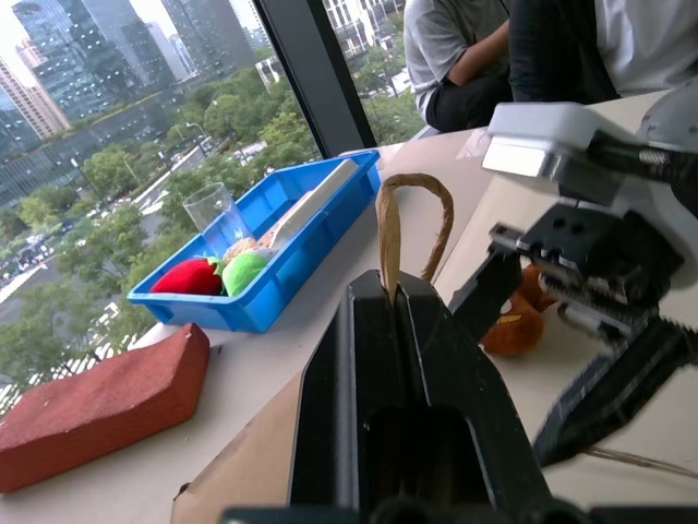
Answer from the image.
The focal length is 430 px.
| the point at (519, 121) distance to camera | 16 cm |
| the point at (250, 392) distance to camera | 41 cm |
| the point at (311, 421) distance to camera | 6 cm |
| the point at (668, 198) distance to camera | 15 cm |
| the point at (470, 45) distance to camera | 102 cm |
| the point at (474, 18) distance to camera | 101 cm |
